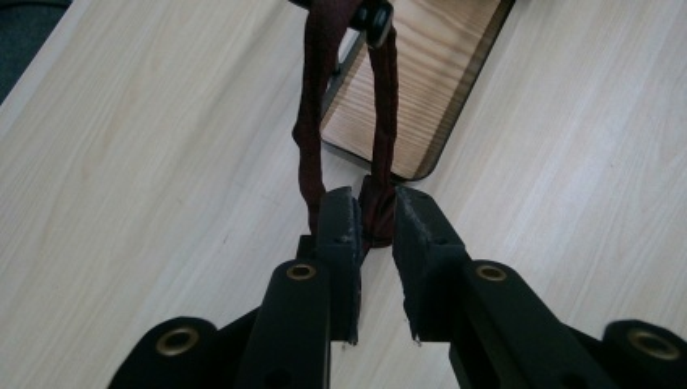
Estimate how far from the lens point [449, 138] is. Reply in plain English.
Roughly 28.6 cm from the viewpoint.
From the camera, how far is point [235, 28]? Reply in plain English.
Its depth is about 31.7 cm.
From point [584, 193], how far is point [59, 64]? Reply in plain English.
Around 47.2 cm.
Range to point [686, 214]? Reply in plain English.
26.4 cm from the camera.
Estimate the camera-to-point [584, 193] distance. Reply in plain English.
Approximately 27.2 cm.
